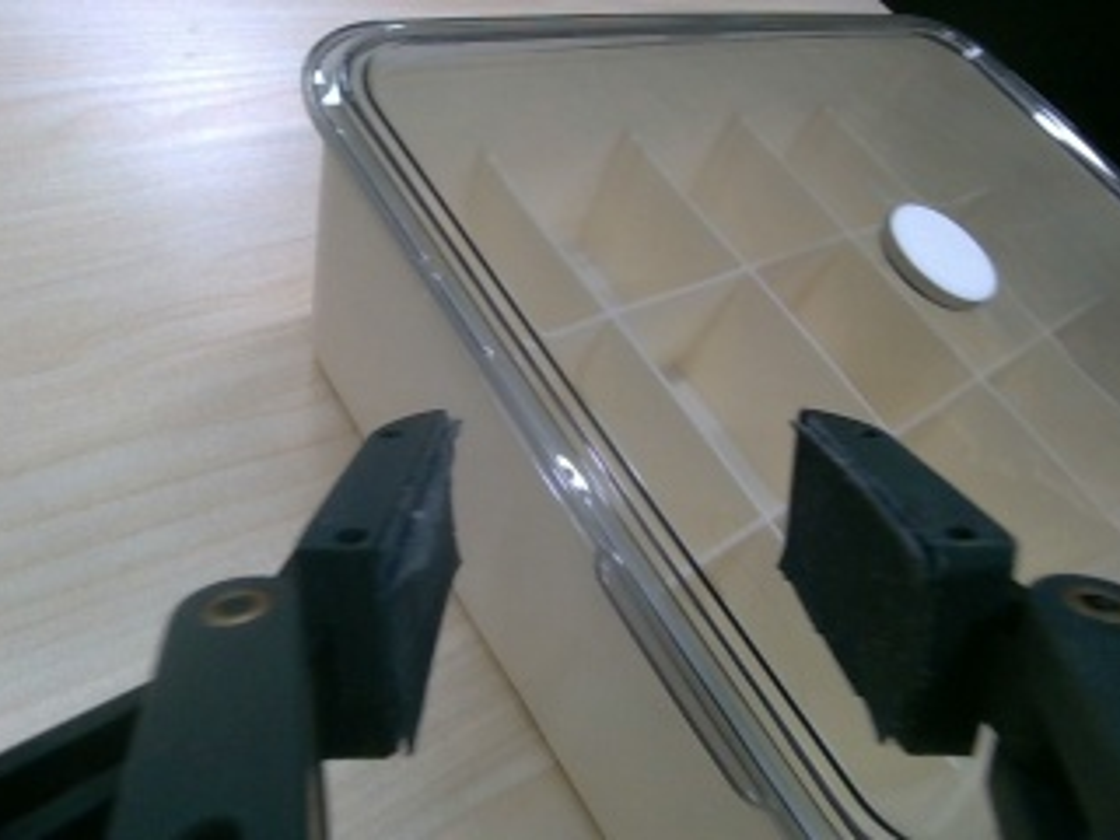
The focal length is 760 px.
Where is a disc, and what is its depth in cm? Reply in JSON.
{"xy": [943, 257], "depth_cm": 20.7}
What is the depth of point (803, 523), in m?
0.095
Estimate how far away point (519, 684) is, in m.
0.175
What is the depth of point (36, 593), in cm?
15.9
